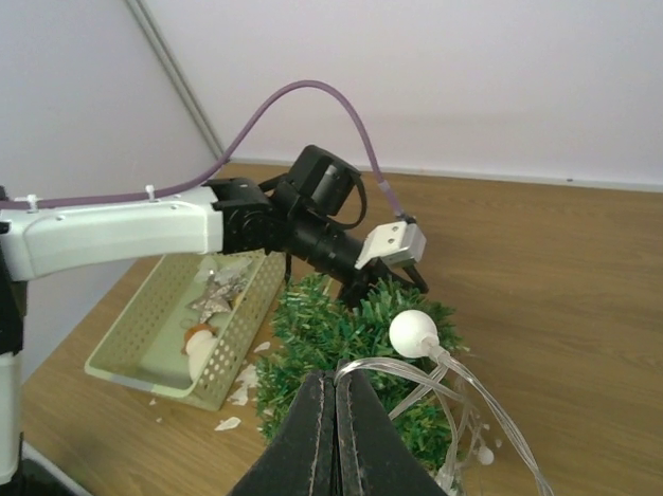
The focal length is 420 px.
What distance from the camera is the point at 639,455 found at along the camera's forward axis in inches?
16.16

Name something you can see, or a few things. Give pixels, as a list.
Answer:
- light string (459,380)
- white bulb (413,332)

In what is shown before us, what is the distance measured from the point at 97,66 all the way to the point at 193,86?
0.208 metres

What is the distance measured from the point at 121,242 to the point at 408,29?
528mm

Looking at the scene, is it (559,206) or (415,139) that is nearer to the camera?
(559,206)

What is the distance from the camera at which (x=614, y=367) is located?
471mm

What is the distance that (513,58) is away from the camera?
0.604m

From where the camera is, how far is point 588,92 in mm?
591

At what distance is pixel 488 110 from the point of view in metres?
0.682

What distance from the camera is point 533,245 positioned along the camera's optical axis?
619 millimetres

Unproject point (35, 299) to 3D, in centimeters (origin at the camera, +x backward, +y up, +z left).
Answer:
(-78.1, -9.9, 56.3)

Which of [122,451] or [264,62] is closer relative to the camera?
[122,451]

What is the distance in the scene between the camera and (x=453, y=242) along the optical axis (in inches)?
26.31

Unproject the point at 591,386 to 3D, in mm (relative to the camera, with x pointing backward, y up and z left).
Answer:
(-465, -158, -296)

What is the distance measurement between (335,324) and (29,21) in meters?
0.793

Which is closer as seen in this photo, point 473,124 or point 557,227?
point 557,227

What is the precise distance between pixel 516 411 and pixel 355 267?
9.80 inches

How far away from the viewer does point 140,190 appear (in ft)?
3.064
